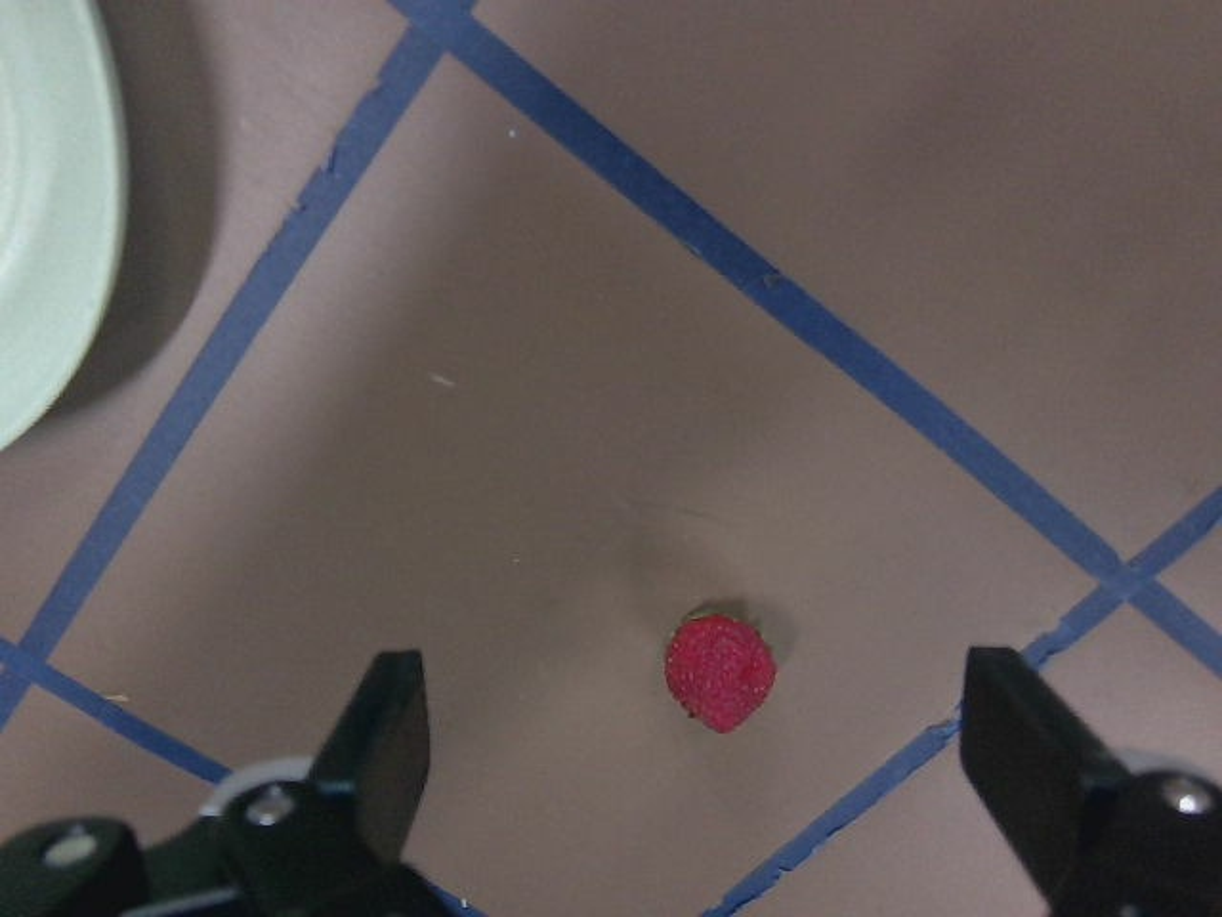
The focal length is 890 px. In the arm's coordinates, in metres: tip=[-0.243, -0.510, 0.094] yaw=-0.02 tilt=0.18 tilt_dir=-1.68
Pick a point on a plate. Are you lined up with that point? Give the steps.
Plate: at (62, 119)
Spot straight below the gripper: (680, 468)
Error right in the picture ~ -0.140 m
Error up in the picture ~ 0.094 m
Picture right, in the arm's axes = (cos(yaw), sin(yaw)) = (cos(-0.02), sin(-0.02)) = (1.000, -0.020)
Picture up, in the arm's axes = (-sin(yaw), cos(yaw)) = (0.020, 1.000)
Move = error right * picture right + error up * picture up = -0.140 * (1.000, -0.020) + 0.094 * (0.020, 1.000) = (-0.138, 0.097) m
New position = tip + move = (-0.243, -0.510) + (-0.138, 0.097) = (-0.381, -0.413) m
Length of the move = sqrt((-0.138)**2 + 0.097**2) = 0.169 m
Lined up (within 0.02 m)? 0.169 >= 0.02, so no
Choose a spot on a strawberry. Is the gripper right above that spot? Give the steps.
Strawberry: at (718, 660)
Spot straight below the gripper: (680, 468)
Error right in the picture ~ 0.011 m
Error up in the picture ~ -0.050 m
Picture right, in the arm's axes = (cos(yaw), sin(yaw)) = (cos(-0.02), sin(-0.02)) = (1.000, -0.020)
Picture up, in the arm's axes = (-sin(yaw), cos(yaw)) = (0.020, 1.000)
Move = error right * picture right + error up * picture up = 0.011 * (1.000, -0.020) + (-0.050) * (0.020, 1.000) = (0.010, -0.050) m
New position = tip + move = (-0.243, -0.510) + (0.010, -0.050) = (-0.233, -0.560) m
Length of the move = sqrt(0.010**2 + (-0.050)**2) = 0.051 m
Lined up (within 0.02 m)? 0.051 >= 0.02, so no
